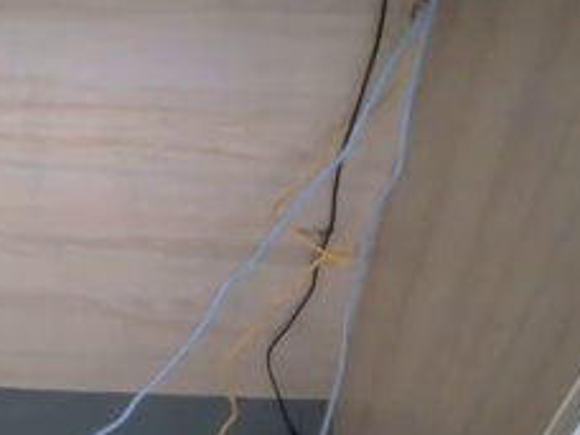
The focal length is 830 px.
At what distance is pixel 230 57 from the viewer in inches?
35.60

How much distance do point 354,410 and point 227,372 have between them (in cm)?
21.7

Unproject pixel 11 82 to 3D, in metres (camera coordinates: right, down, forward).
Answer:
(-0.295, -0.141, 0.914)

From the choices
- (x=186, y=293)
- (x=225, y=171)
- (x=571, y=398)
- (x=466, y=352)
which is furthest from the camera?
(x=186, y=293)

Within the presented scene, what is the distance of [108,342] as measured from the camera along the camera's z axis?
1191mm

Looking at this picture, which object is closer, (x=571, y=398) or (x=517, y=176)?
(x=571, y=398)

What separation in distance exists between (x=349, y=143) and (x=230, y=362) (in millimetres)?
417

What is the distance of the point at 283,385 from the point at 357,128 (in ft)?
1.504

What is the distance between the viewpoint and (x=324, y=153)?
985 millimetres

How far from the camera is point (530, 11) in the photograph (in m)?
0.644

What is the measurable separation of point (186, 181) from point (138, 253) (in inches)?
5.20

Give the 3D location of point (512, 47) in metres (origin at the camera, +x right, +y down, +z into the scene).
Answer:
(0.165, -0.124, 0.672)

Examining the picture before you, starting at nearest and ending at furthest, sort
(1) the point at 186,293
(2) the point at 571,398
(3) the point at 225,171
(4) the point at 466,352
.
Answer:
(2) the point at 571,398
(4) the point at 466,352
(3) the point at 225,171
(1) the point at 186,293

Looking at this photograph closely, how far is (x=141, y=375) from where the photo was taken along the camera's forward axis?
1.241m

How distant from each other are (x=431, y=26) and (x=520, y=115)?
23.8 cm

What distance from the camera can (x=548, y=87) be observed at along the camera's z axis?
0.601 metres

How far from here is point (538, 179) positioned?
23.99 inches

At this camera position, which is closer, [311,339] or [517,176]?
[517,176]

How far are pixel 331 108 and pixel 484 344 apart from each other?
0.358m

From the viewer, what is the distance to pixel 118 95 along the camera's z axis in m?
0.929

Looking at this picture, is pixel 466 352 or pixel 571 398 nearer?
pixel 571 398

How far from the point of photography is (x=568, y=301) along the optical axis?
0.546 metres

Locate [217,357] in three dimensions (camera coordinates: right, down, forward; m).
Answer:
(-0.102, 0.201, 1.214)
